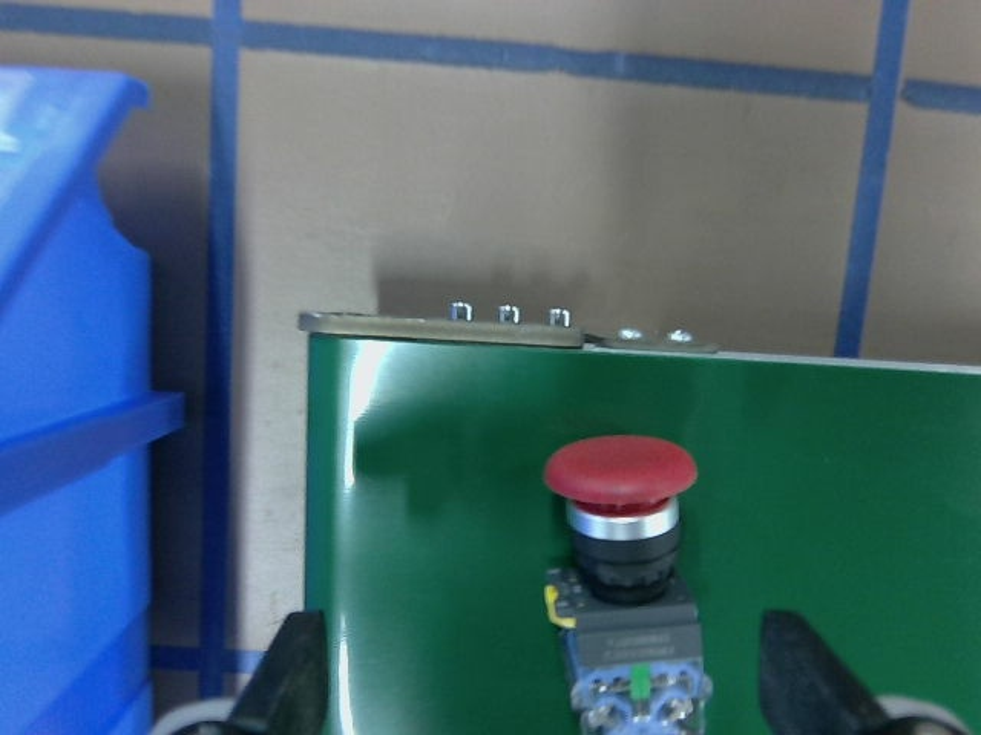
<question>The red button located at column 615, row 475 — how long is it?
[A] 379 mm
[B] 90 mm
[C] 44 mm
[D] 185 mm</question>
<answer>C</answer>
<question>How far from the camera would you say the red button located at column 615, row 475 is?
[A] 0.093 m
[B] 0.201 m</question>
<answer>B</answer>
